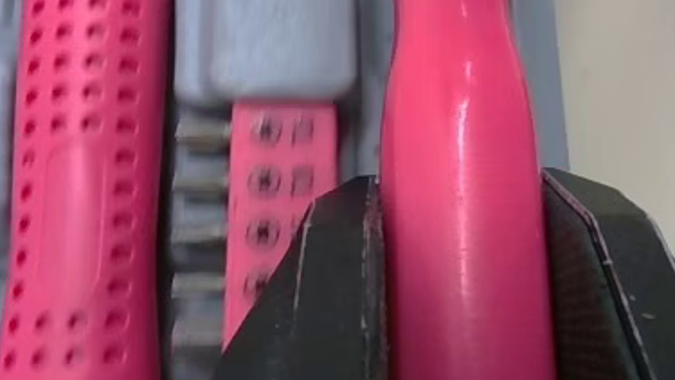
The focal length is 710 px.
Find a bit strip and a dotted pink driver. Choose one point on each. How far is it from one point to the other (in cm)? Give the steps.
Bit strip: pixel (276, 152), depth ≈ 10.2 cm
Dotted pink driver: pixel (78, 126), depth ≈ 10.0 cm
Difference across the image ≈ 2.8 cm
Depth difference = 10.2 - 10.0 = 0.2 cm
Straight-line distance = √(difference across the image² + depth difference²) = √(2.8² + 0.2²) = 2.8 cm
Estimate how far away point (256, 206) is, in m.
0.099
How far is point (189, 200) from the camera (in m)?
0.107
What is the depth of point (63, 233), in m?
0.094
